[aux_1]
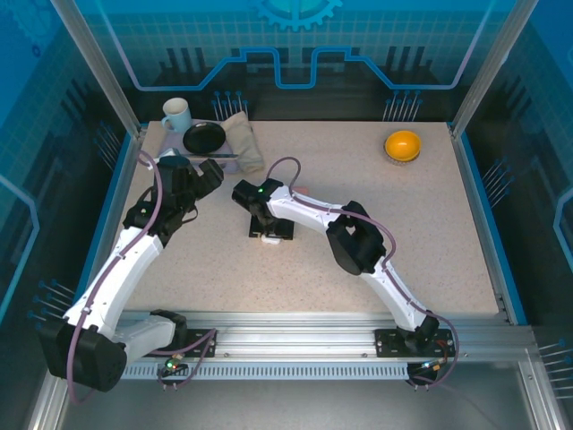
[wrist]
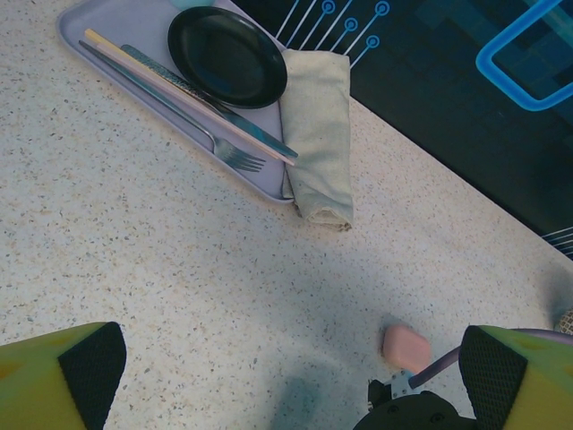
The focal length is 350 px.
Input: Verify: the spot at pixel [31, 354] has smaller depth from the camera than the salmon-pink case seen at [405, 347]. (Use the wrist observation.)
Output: yes
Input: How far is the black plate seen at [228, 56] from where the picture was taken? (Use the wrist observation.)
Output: about 43.2 centimetres
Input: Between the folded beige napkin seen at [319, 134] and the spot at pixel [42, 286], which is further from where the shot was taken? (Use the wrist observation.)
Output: the folded beige napkin seen at [319, 134]
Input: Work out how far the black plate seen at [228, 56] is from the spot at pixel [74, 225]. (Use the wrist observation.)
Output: about 27.0 centimetres
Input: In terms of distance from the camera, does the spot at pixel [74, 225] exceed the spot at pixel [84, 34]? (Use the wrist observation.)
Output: no
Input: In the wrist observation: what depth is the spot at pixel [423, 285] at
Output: about 46.3 centimetres
